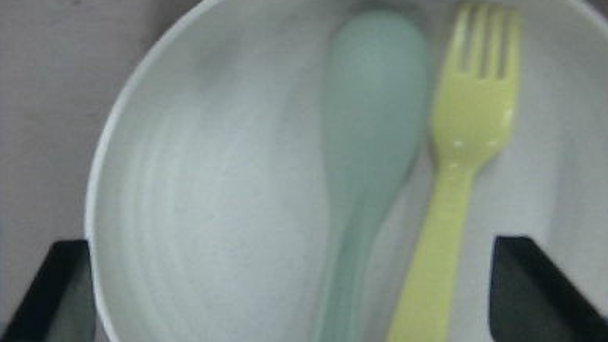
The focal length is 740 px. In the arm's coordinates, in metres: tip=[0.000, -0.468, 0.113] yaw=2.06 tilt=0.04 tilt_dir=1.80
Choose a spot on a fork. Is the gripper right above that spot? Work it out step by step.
Fork: at (479, 76)
Going straight down, the gripper lands at: (266, 131)
Offset right in the image ≈ 0.069 m
Offset up in the image ≈ 0.023 m
Image right, in the arm's axes = (cos(yaw), sin(yaw)) = (cos(2.06), sin(2.06)) = (-0.470, 0.883)
Image up, in the arm's axes = (-sin(yaw), cos(yaw)) = (-0.883, -0.470)
Move = offset right × image right + offset up × image up = 0.069 × (-0.470, 0.883) + 0.023 × (-0.883, -0.470) = (-0.053, 0.050) m
Target = tip + move = (0.000, -0.468) + (-0.053, 0.050) = (-0.053, -0.418) m
Length of the move = √((-0.053)² + 0.050²) = 0.073 m
Lined up (within 0.02 m)? 0.073 ≥ 0.02, so no
